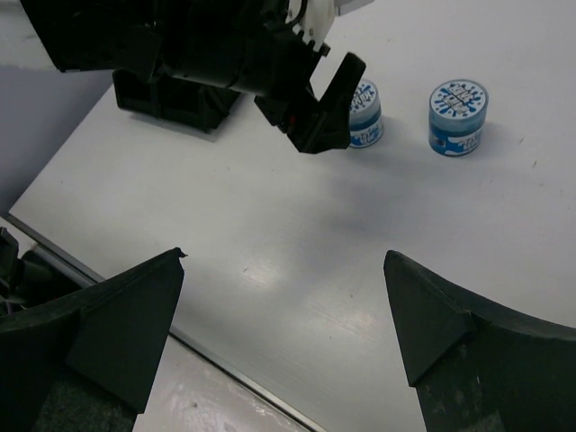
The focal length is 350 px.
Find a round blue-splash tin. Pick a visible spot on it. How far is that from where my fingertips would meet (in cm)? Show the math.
Where the fingertips would meet: pixel (282, 258), depth ≈ 14.9 cm
Round blue-splash tin: pixel (459, 103), depth ≈ 40.2 cm
Forward = object depth - fingertip depth = 40.2 - 14.9 = 25.3 cm
Right of the fingertips ≈ 19.3 cm
Down from the fingertips ≈ -14.6 cm
Total distance = √(forward² + right² + down²) = √(25.3² + 19.3² + (-14.6)²) = 35.0 cm
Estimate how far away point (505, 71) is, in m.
0.48
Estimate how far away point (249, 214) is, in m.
0.51
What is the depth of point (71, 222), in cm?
62.3
